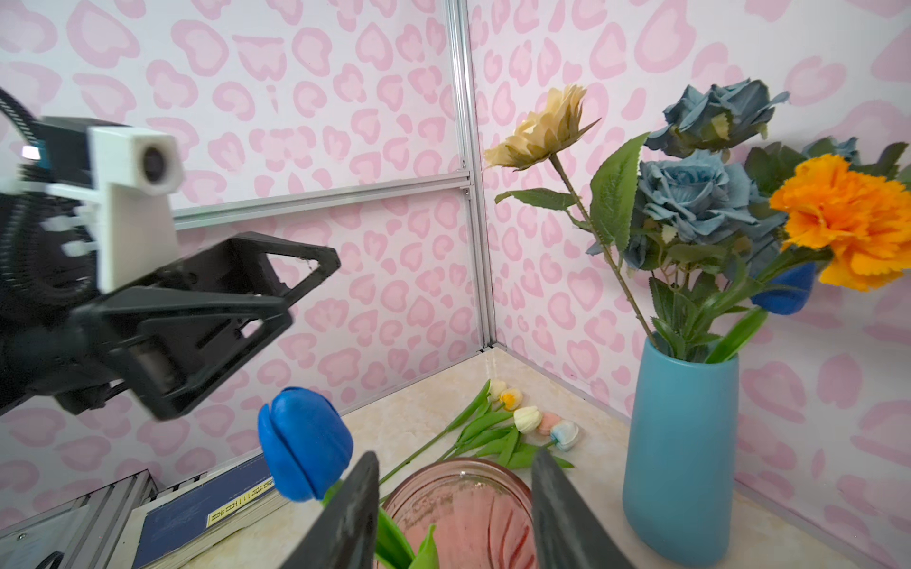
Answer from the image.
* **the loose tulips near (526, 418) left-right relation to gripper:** right
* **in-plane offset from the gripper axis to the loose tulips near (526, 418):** 0.12 meters right, 0.30 meters down
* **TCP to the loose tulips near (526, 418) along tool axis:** 0.29 meters
